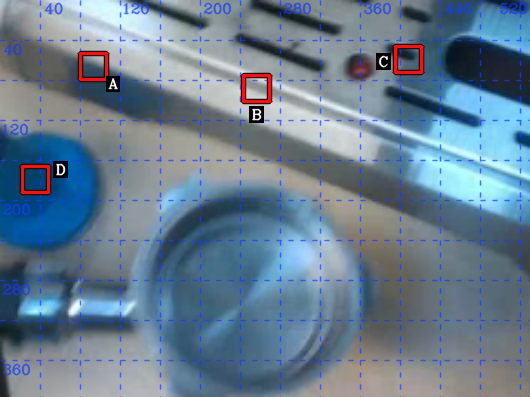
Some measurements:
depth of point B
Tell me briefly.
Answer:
346 mm or so.
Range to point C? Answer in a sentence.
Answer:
Its depth is about 336 mm.
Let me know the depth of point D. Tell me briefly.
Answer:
Around 366 mm.
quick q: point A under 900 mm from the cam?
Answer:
yes
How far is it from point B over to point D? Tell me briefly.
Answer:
95 mm
